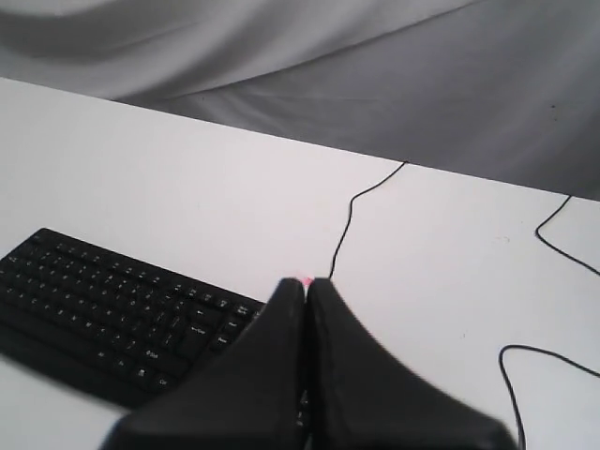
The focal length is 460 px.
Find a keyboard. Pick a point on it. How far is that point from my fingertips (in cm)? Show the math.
Where the fingertips would meet: at (305, 335), depth ≈ 12.0 cm
Keyboard: at (115, 325), depth ≈ 46.4 cm
Ahead = object depth - fingertip depth = 46.4 - 12.0 = 34.4 cm
Right of the fingertips ≈ -18.4 cm
Down from the fingertips ≈ 8.6 cm
Total distance = √(ahead² + right² + down²) = √(34.4² + (-18.4)² + 8.6²) = 39.9 cm
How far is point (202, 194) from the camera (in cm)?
67.3
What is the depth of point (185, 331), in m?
0.454
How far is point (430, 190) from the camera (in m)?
0.663
